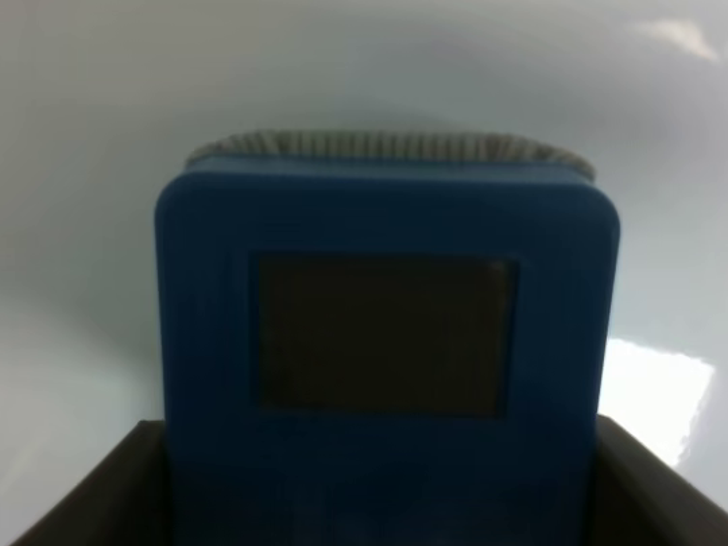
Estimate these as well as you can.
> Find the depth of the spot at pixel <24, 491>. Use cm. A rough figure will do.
Around 16 cm.
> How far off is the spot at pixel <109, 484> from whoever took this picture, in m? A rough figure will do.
Around 0.10 m.
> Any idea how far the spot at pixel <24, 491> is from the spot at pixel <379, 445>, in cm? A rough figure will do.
Around 8 cm.
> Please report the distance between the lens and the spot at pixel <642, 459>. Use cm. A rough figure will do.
Around 11 cm.
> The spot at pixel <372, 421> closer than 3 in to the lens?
No.
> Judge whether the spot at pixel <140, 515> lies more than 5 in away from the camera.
No.
